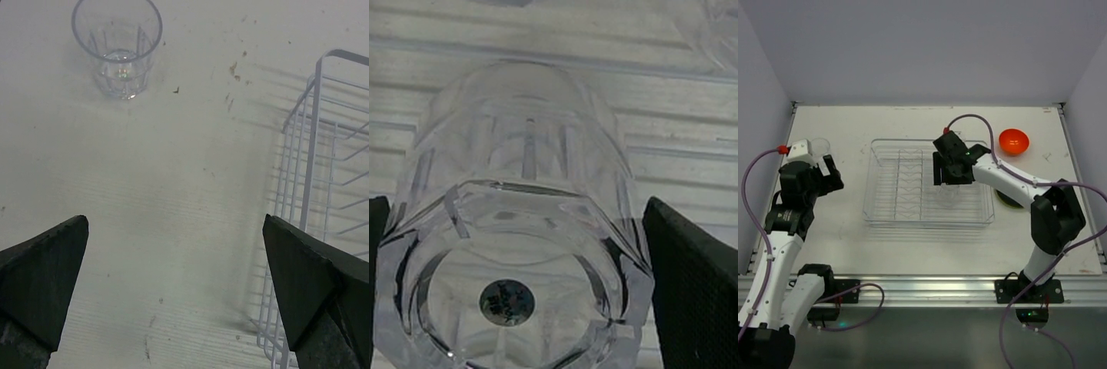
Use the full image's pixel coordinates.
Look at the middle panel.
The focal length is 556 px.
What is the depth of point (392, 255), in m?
0.121
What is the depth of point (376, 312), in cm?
12.5
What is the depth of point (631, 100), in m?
0.223
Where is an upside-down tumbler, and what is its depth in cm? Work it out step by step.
Position in the image: (510, 306)
Edges: (389, 227), (646, 257)
Size in the image = sqrt((646 - 389)**2 + (257 - 227)**2) = 259 px
Physical size ~ 5.7 cm
Depth = focal length * physical size / size in the image = 556 * 5.7 / 259 = 12.2 cm
